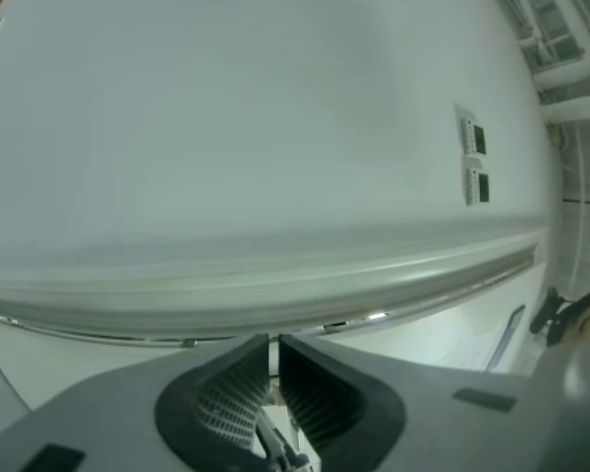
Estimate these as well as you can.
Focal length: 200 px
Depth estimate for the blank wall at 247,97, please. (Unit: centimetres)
Around 24.6 centimetres.
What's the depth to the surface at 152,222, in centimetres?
Around 25.0 centimetres.
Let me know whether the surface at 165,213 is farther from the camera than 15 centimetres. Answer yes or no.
Yes.
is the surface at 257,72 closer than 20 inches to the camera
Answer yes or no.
Yes.
